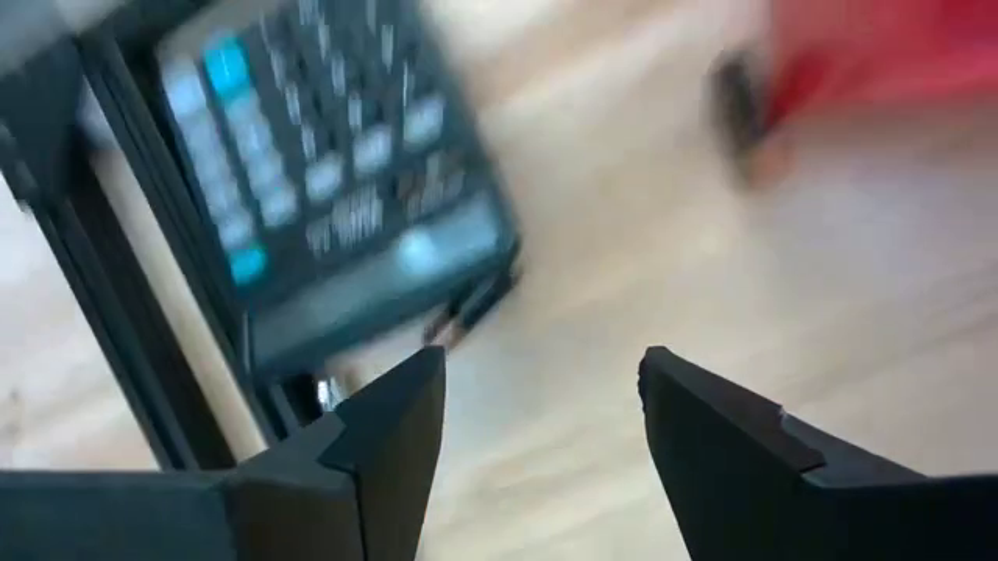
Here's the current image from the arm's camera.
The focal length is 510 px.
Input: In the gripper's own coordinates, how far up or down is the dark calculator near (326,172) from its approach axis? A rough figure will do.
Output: up 0.03m
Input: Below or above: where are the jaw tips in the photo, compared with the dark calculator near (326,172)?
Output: below
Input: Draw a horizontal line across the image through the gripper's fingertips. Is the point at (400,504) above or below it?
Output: below
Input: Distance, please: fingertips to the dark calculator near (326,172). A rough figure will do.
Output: 0.12m
